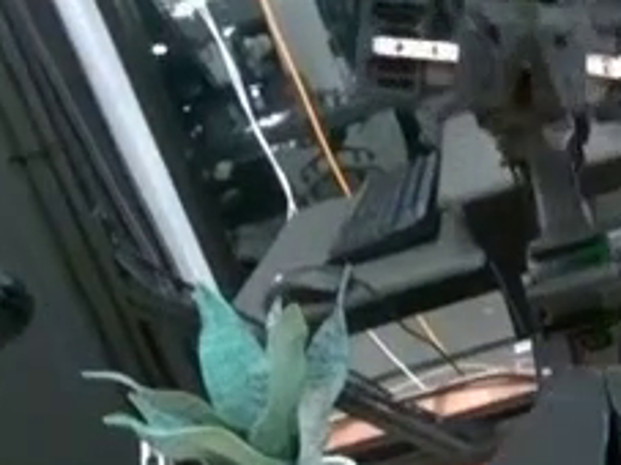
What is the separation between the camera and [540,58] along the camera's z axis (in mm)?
478

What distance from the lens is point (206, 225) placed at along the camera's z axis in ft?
12.75

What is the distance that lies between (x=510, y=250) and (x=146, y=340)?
0.48 meters

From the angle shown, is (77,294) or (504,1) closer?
(504,1)

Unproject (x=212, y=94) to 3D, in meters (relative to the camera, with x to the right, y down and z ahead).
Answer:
(-0.377, -0.568, 3.860)

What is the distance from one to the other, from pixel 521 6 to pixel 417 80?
73 millimetres

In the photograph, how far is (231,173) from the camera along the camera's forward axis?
3.90 meters

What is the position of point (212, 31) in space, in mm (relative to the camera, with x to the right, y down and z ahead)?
(-368, -807, 3766)

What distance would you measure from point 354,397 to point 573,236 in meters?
0.22

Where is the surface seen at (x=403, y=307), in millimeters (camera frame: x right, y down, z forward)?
(116, 92, 1085)

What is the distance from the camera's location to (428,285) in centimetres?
107.4

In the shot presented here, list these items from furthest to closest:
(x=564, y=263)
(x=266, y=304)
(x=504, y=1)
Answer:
(x=266, y=304), (x=564, y=263), (x=504, y=1)

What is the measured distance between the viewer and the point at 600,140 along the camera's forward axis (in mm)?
1064

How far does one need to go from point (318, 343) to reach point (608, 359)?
237 millimetres

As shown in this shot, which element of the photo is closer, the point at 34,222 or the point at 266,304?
the point at 34,222

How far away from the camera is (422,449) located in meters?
0.74

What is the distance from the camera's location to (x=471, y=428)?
0.73 m

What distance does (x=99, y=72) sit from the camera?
3617 millimetres

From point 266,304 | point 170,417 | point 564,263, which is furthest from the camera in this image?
point 266,304

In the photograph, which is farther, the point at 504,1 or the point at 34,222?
the point at 34,222

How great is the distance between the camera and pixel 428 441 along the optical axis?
2.379ft

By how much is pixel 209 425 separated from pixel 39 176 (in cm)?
24.5

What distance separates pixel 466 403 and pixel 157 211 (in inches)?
115.19
